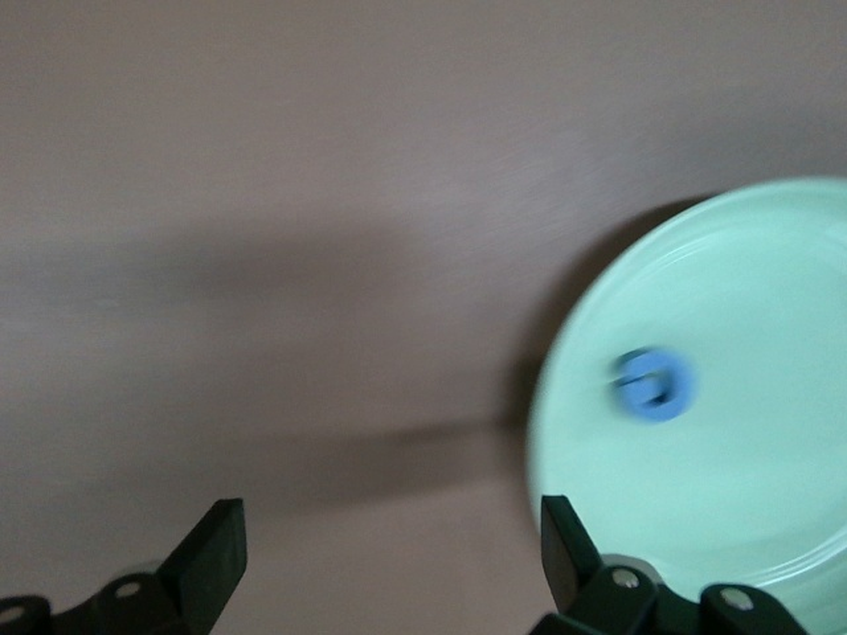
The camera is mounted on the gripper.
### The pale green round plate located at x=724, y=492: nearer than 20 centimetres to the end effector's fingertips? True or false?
true

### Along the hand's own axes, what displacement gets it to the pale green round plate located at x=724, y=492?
14.2 centimetres to the right, 2.3 centimetres down and 5.5 centimetres forward

